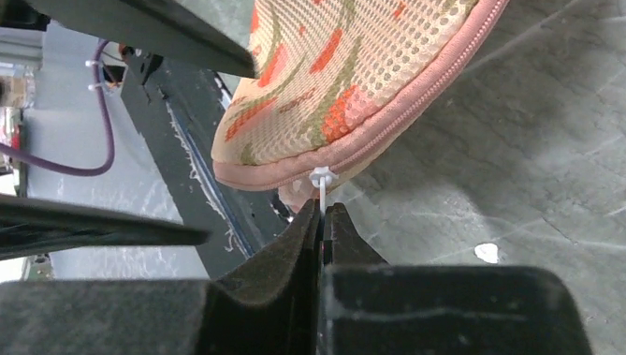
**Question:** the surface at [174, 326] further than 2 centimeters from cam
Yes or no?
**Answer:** yes

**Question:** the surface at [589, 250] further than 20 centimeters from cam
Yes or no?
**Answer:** no

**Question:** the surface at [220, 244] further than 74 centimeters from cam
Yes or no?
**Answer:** no

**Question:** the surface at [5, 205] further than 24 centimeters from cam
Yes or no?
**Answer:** no

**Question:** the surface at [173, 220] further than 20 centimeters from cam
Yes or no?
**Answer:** yes

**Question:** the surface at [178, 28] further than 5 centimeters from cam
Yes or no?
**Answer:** yes

